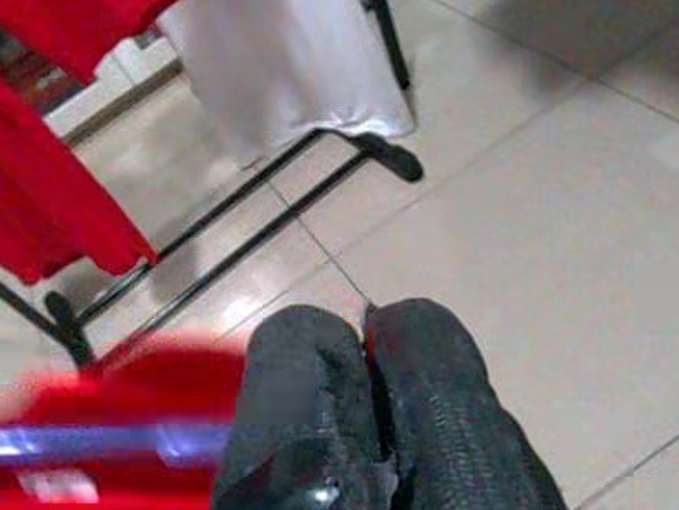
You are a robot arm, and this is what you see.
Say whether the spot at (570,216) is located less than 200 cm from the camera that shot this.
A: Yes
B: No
A: Yes

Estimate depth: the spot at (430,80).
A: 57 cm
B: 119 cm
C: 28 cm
B: 119 cm

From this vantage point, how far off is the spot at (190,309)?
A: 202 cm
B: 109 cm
B: 109 cm

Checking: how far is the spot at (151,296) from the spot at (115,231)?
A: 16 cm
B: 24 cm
B: 24 cm

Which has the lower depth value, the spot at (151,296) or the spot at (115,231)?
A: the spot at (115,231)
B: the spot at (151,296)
A: the spot at (115,231)

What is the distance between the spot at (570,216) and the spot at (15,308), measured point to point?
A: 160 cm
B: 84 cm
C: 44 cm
B: 84 cm

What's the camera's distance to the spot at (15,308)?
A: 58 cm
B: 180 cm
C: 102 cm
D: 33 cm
C: 102 cm

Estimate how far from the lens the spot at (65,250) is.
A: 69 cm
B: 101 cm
B: 101 cm

